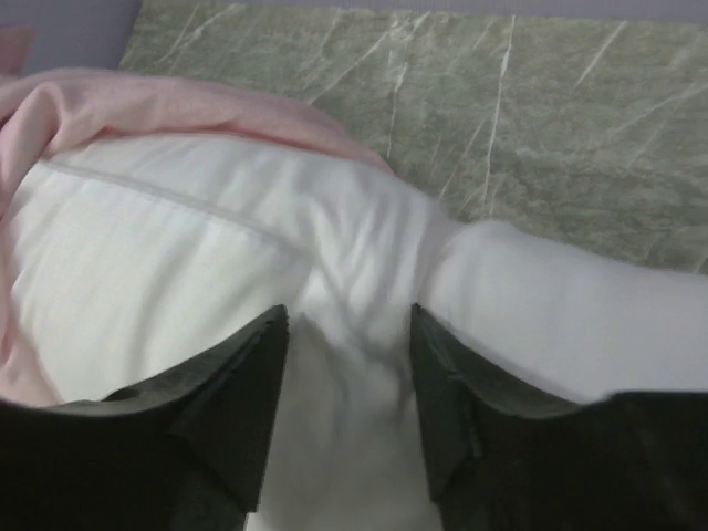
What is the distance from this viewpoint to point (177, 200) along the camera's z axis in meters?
0.185

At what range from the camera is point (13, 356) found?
182mm

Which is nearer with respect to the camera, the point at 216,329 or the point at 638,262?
the point at 216,329

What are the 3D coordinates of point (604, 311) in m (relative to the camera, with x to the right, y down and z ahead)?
(0.091, 0.018, 0.163)

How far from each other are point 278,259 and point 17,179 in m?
0.147

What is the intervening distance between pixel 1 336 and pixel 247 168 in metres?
0.127

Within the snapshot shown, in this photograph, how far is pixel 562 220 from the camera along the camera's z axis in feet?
1.154

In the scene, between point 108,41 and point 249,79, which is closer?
point 249,79

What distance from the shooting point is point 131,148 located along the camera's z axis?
0.691 feet

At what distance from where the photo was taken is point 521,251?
178mm

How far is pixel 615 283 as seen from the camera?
17.3 cm

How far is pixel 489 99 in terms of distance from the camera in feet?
1.290

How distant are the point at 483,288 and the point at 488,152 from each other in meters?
0.254

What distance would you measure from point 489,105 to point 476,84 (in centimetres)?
2.6

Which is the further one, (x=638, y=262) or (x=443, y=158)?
(x=443, y=158)

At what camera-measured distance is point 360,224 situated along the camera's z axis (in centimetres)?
17.2

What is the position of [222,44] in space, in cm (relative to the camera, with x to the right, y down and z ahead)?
(-17.6, -27.4, 54.1)

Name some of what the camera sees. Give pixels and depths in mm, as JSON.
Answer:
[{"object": "pillow", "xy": [166, 245], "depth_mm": 176}]
